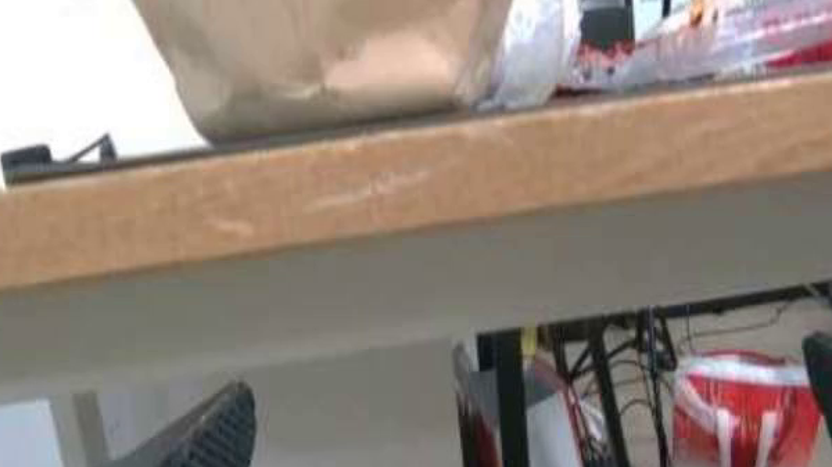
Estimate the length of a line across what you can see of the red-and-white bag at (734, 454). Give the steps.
Physical size ≈ 25.8 cm
Edges: (675, 453), (810, 456)
Apparent size = √((810 - 675)² + (456 - 453)²) = 135 px
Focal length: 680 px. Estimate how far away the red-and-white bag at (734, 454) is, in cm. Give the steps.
Distance from the camera = focal length · physical size / apparent size = 680 · 25.8 / 135 = 130.0 cm
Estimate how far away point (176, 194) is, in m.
0.18
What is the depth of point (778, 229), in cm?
25.3
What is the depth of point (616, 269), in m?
0.26
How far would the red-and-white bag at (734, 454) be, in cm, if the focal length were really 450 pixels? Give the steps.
Distance from the camera = focal length · physical size / apparent size = 450 · 25.8 / 135 = 86.0 cm
